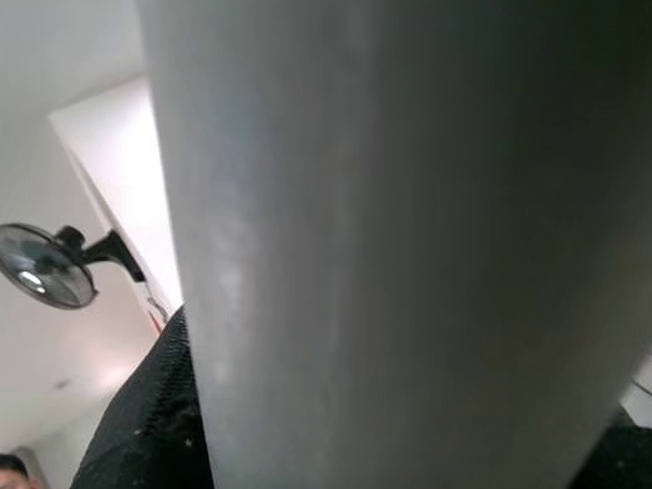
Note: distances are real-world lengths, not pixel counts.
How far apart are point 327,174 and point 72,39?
0.891 meters

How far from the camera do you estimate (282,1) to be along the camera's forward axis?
0.040m

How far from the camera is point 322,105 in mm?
42

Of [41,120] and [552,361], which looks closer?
[552,361]

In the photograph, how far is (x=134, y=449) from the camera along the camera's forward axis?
0.058 m

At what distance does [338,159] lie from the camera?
4.3cm

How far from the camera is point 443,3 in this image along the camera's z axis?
3.8 centimetres

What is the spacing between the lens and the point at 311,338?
52 mm

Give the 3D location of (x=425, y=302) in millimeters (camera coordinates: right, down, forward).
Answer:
(9, 5, 48)

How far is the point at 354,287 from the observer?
0.048 metres

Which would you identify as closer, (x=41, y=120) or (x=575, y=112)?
(x=575, y=112)

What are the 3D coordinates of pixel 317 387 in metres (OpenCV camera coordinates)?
(-0.001, 0.015, 0.055)

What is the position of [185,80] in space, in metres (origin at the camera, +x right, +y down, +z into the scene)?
(-0.014, -0.016, 0.048)

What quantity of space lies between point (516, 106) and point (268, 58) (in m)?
0.020

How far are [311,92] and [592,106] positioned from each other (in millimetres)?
22

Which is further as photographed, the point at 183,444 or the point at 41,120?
the point at 41,120

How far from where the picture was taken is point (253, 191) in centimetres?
4.8

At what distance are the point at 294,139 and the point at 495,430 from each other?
0.130 feet

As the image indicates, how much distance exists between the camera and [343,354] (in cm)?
5.2

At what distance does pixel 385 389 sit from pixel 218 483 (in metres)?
0.026
